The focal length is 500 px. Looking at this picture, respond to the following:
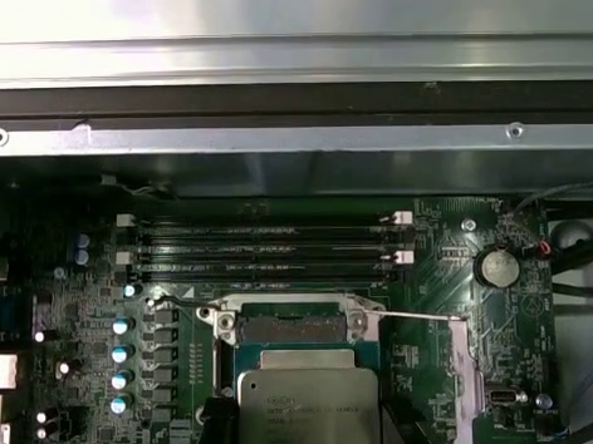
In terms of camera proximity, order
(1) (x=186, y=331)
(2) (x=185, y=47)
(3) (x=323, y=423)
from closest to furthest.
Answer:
(3) (x=323, y=423) < (1) (x=186, y=331) < (2) (x=185, y=47)

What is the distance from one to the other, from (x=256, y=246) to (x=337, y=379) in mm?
131

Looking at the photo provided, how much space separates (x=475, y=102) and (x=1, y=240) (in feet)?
0.809

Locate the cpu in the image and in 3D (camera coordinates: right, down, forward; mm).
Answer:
(308, 433), at (3, 64, 152)

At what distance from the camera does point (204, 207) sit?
27.8cm

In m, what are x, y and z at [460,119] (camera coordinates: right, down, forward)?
(0.043, -0.027, 0.133)

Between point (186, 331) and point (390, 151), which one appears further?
point (186, 331)

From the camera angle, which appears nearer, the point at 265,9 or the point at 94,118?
the point at 94,118

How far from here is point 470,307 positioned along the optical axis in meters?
0.277

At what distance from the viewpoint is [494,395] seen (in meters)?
0.263

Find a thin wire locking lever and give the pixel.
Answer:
[422, 315]

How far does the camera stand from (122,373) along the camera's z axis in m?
0.266

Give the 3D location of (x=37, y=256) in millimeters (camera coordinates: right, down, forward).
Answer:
(-147, 20, 274)

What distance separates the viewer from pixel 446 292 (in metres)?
0.277

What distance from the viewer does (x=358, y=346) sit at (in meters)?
0.160

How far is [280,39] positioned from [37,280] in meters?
0.209

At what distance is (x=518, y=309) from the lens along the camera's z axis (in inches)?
10.93

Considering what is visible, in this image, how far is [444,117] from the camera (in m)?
0.132
